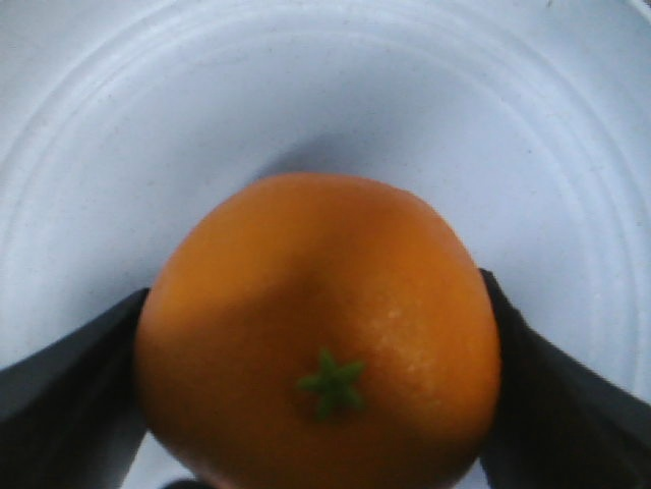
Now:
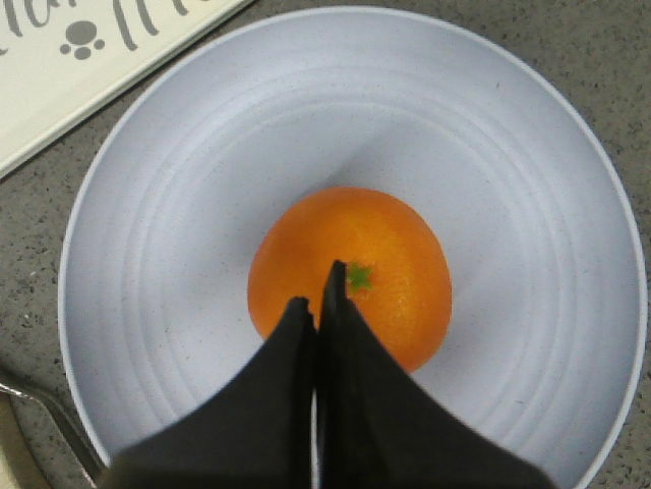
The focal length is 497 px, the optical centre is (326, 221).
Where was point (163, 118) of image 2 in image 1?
[26, 43]
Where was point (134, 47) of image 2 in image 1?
out of view
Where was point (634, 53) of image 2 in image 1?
out of view
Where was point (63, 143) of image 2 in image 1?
out of view
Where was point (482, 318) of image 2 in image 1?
hidden
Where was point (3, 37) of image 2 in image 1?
out of view
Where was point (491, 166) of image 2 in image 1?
[537, 128]
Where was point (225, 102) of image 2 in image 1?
[131, 23]
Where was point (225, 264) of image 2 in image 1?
[133, 274]
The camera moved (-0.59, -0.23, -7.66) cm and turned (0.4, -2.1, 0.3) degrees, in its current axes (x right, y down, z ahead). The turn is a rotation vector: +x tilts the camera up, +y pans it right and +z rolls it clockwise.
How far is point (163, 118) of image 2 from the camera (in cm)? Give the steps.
Same point in image 1: (26, 43)
Lens distortion: small
Corrected for the turn = (26, 43) rotated by (-0.4, 2.1, -0.3) degrees = (50, 52)
Disparity in x = 50 - 163 = -113 px
Pixels from centre = 50 - 326 = -276 px
Depth = (focal length * move right - pixels from centre * move ahead) / disparity = (497 * (-0.59) - (-276) * (-7.66)) / (-113) = (-293.23 - 2114.16) / (-113) = -2407.39 / (-113) = 21.3 cm
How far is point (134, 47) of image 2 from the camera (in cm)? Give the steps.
Same point in image 1: out of view, so can't triangulate
Depth by eye: about 23.9 cm
